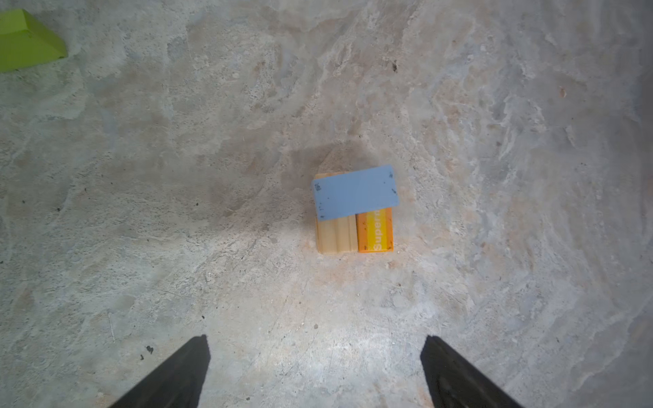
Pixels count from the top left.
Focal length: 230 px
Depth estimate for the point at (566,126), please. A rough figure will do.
Roughly 23 centimeters.

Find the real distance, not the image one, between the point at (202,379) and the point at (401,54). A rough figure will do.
Roughly 27 centimeters.

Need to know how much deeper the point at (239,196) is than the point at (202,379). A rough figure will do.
Roughly 12 centimeters.

